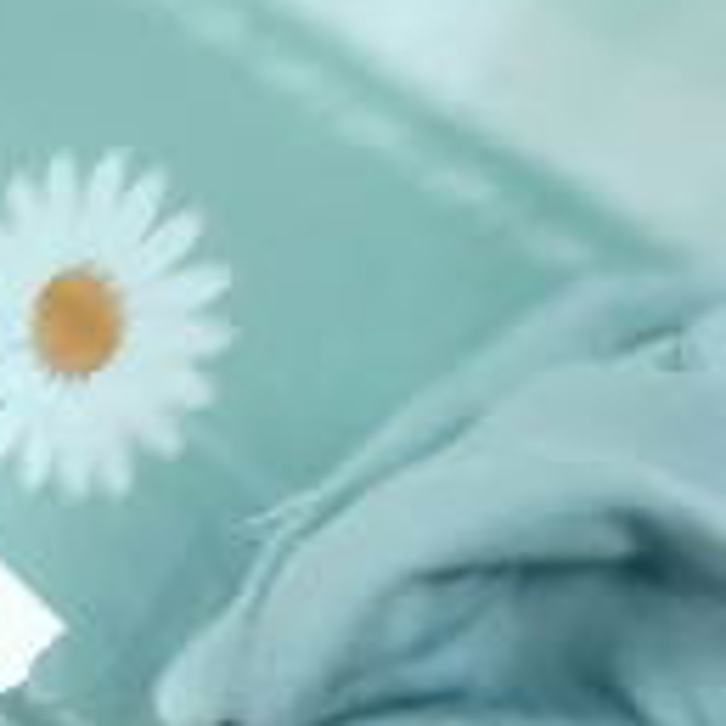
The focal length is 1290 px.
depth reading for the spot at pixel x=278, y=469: 40.8 cm
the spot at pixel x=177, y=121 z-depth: 43.9 cm
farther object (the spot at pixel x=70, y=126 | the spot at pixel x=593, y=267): The spot at pixel x=70, y=126
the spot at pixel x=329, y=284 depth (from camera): 40.7 cm
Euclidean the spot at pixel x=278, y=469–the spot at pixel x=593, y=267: 11.6 cm
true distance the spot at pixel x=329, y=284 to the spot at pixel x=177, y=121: 8.3 cm
